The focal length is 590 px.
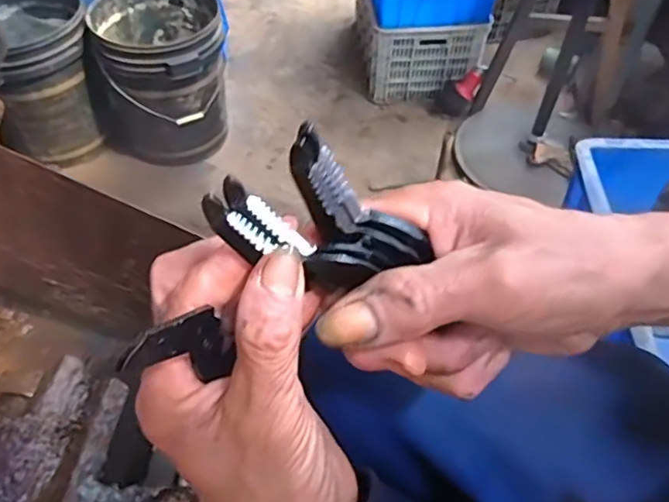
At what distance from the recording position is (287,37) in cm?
234.9

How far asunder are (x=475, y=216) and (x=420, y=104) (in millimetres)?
1938

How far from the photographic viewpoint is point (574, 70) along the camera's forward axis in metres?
2.172

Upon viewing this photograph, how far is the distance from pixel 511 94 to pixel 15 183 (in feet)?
6.201

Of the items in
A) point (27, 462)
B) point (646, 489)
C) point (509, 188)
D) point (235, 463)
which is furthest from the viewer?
point (509, 188)

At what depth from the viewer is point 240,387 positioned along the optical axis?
202 mm

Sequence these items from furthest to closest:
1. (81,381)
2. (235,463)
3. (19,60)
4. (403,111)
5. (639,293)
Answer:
(403,111)
(19,60)
(81,381)
(639,293)
(235,463)

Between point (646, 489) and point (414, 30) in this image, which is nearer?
point (646, 489)

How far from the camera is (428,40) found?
1.875 metres

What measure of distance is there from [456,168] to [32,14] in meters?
1.376

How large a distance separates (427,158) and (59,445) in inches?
67.36

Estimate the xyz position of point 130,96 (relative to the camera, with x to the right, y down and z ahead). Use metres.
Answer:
(-0.569, -0.431, 1.613)

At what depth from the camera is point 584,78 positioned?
2137 mm

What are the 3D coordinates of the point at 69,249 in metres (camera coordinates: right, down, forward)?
(-0.235, -0.002, 0.516)

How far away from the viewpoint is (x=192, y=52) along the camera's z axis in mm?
1533

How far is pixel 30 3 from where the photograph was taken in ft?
5.632

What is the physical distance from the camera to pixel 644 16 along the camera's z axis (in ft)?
5.559

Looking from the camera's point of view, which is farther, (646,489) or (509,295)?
(646,489)

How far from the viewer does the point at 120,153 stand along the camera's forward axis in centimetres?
189.2

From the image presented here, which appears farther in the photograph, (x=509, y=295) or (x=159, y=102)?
(x=159, y=102)

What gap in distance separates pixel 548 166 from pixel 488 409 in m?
1.599

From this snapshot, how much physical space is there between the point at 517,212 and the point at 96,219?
0.364 meters

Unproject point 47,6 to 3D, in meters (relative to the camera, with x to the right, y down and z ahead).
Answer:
(-0.876, -0.746, 1.742)
